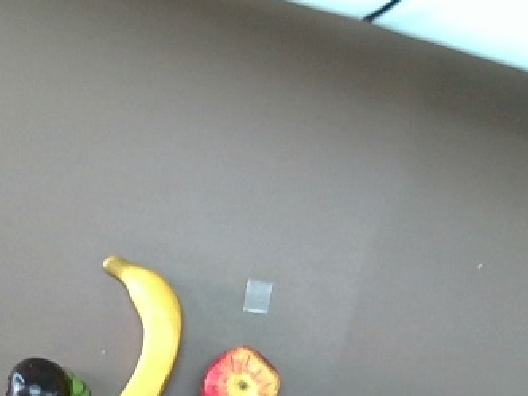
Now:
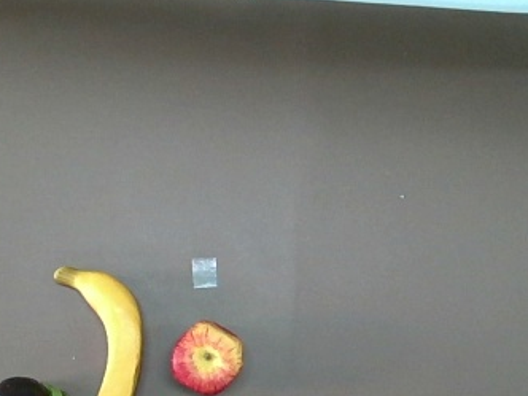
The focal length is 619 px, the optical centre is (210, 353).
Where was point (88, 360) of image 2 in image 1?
[117, 357]
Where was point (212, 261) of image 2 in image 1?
[268, 287]
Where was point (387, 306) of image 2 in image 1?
[437, 375]
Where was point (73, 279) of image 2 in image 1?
[122, 271]
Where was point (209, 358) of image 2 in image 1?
[243, 387]
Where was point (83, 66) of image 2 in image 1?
[184, 58]
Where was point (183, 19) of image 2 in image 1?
[297, 34]
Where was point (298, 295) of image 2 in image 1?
[348, 342]
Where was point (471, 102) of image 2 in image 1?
out of view
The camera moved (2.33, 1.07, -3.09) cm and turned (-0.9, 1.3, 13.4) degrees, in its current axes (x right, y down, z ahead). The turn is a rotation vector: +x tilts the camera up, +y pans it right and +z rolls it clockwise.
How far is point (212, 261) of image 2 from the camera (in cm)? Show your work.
In image 1: (268, 287)
Lens distortion: small
Corrected for the turn = (268, 287) rotated by (0.9, -1.3, -13.4) degrees = (236, 267)
Shift in x = 236 − 212 = 24 px
Pixels from centre = 236 − 210 = 26 px
Depth = (focal length × move right − pixels from centre × move ahead) / shift = (619 × 2.33 − 26 × (-3.09)) / 24 = (1442.27 − (-80.34)) / 24 = 1522.61 / 24 = 63.4 cm
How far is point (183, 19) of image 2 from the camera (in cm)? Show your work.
In image 1: (297, 34)
Lens distortion: small
Corrected for the turn = (297, 34) rotated by (0.9, -1.3, -13.4) degrees = (206, 12)
Shift in x = 206 − 183 = 23 px
Pixels from centre = 206 − 210 = -4 px
Depth = (focal length × move right − pixels from centre × move ahead) / shift = (619 × 2.33 − (-4) × (-3.09)) / 23 = (1442.27 − 12.36) / 23 = 1429.91 / 23 = 62.2 cm
